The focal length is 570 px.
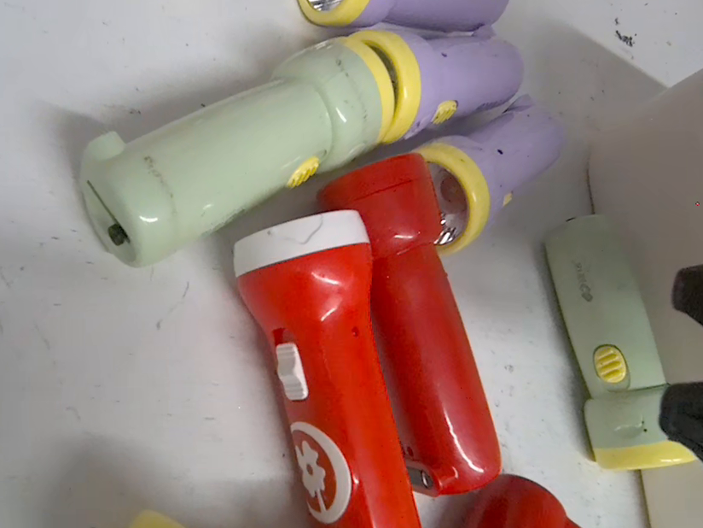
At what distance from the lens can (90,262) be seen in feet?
0.58

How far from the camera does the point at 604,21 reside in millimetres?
499

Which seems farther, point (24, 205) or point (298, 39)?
point (298, 39)

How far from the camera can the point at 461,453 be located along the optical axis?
0.22 meters

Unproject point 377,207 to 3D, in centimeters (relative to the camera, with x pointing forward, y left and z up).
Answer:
(21.9, -0.8, 2.0)

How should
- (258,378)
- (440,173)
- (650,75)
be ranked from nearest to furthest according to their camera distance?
(258,378), (440,173), (650,75)

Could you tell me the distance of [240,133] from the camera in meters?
0.19

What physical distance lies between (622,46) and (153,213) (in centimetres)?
46.2

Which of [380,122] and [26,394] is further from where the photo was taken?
[380,122]

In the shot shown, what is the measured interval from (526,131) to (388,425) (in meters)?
0.17

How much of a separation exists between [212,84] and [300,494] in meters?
0.15

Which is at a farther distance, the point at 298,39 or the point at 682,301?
the point at 298,39

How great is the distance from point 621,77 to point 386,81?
0.33 m

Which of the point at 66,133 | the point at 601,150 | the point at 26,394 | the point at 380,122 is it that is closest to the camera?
the point at 26,394

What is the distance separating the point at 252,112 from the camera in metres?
0.19

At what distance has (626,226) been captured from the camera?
0.38 metres

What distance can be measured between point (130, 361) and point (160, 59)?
11.1 centimetres

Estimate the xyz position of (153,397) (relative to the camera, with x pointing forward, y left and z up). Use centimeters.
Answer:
(18.0, 6.6, -4.1)

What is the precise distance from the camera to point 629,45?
0.52 m

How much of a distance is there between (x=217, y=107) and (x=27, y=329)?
0.299 ft

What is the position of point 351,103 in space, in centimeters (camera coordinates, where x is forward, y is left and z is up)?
(21.5, 0.2, 5.5)

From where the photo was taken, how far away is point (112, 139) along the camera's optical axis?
164 mm

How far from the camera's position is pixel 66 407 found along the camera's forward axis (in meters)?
0.16
